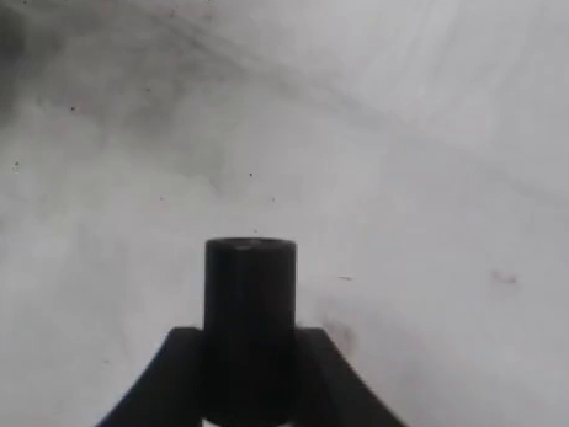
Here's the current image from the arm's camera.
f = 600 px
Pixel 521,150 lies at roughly 28 centimetres from the camera.
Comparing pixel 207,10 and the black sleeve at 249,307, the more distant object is pixel 207,10.
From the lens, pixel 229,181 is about 26 centimetres away.
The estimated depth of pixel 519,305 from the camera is 27 centimetres.
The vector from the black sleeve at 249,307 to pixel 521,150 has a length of 22 centimetres.
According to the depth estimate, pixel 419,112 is 28 centimetres from the camera.
